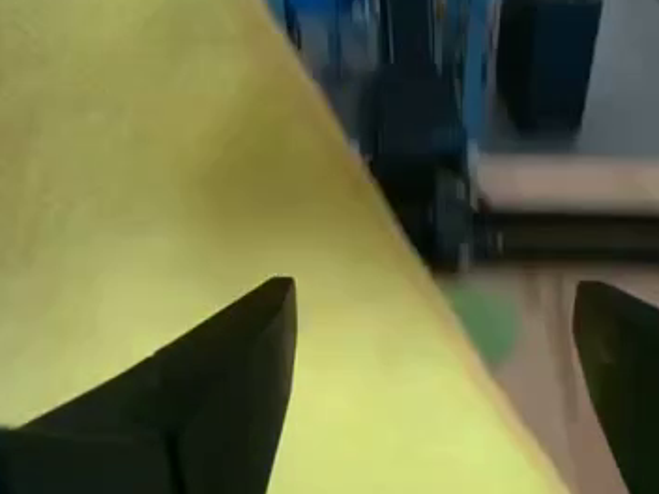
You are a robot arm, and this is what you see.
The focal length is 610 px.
Is the spot at pixel x=558, y=315 further back in the scene than the spot at pixel x=87, y=451? Yep
Distance from the spot at pixel x=139, y=487 to the spot at pixel x=540, y=362? 18.4 in or so.
In terms of distance from the camera, does the spot at pixel x=540, y=362 exceed the spot at pixel x=594, y=15? Nope
What's the camera's distance to the spot at pixel x=139, y=487? Approximately 2.4 in.
Tell me the distance between the camera and the spot at pixel x=470, y=259. That's 22.7 in.
i need the depth for the spot at pixel x=628, y=337 About 3.4 in from the camera.
What's the spatial distance between the spot at pixel x=628, y=337 and the spot at pixel x=87, y=451? Just about 2.8 in.
